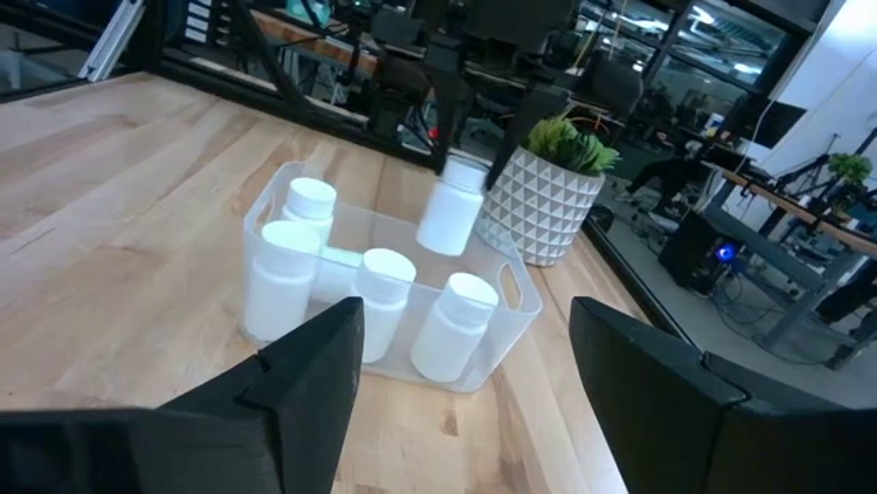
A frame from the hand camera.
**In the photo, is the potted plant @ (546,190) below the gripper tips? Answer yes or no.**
no

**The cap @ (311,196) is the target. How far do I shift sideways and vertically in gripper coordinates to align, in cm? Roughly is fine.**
left by 10 centimeters, then down by 3 centimeters

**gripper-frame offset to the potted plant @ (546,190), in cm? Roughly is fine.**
right by 12 centimeters, then down by 6 centimeters, then forward by 40 centimeters

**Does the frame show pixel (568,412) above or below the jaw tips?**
below

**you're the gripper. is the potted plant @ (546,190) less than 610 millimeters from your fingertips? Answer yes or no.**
yes

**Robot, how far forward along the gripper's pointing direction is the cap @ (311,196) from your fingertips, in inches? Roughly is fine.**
approximately 9 inches

